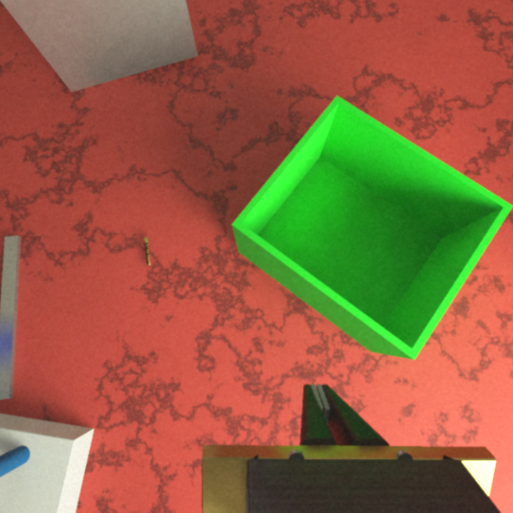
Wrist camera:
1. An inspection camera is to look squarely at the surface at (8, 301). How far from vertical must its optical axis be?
0 deg
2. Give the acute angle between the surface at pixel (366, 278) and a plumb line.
90 deg
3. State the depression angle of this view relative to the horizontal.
78 deg
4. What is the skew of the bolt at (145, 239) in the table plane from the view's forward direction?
9 deg
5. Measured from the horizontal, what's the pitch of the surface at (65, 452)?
1 deg
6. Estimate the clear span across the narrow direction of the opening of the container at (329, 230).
0.104 m
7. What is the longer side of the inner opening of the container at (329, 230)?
0.120 m
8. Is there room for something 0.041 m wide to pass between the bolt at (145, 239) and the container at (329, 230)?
yes
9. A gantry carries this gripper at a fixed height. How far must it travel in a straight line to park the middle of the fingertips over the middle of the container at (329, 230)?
0.104 m
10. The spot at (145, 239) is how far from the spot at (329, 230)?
0.151 m
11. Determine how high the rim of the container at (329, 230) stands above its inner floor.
0.072 m
